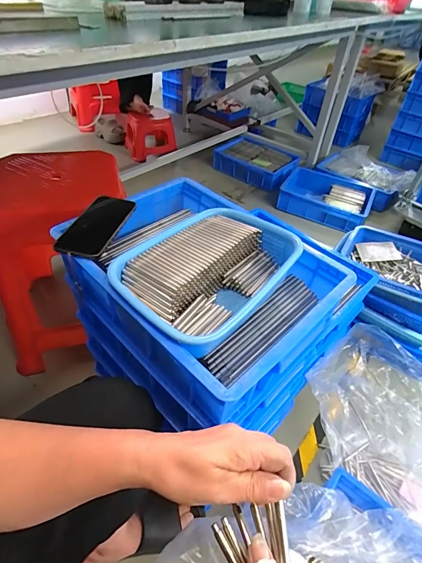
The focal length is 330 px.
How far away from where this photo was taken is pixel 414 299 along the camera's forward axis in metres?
0.86

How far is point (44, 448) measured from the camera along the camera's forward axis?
11.54 inches

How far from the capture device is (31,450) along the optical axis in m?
0.29

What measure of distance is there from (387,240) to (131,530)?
997mm

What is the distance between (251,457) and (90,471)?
0.14 m

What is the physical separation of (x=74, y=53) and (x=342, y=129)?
214.8 centimetres

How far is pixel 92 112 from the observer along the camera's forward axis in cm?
200.7

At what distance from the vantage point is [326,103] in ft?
5.56

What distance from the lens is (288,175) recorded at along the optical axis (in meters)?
1.70

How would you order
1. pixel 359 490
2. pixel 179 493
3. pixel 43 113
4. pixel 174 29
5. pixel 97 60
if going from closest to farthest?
pixel 179 493 → pixel 97 60 → pixel 359 490 → pixel 174 29 → pixel 43 113

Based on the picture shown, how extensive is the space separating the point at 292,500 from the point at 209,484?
1.433ft

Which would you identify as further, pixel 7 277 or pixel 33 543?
pixel 7 277

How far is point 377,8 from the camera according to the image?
4.525 ft

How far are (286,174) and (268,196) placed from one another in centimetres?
14.2

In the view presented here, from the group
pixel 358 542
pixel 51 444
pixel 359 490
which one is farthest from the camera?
pixel 359 490

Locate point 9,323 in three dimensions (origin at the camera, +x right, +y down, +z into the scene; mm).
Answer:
(-489, 101, 796)

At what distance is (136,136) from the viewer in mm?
1859

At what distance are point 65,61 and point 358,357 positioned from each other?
943mm

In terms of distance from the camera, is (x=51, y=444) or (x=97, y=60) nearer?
(x=51, y=444)

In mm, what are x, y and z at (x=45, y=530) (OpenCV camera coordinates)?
(-165, 247, 331)

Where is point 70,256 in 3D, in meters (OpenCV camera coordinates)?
(-0.215, -0.038, 0.501)

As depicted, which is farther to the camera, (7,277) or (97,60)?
(7,277)

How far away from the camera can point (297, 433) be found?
831mm
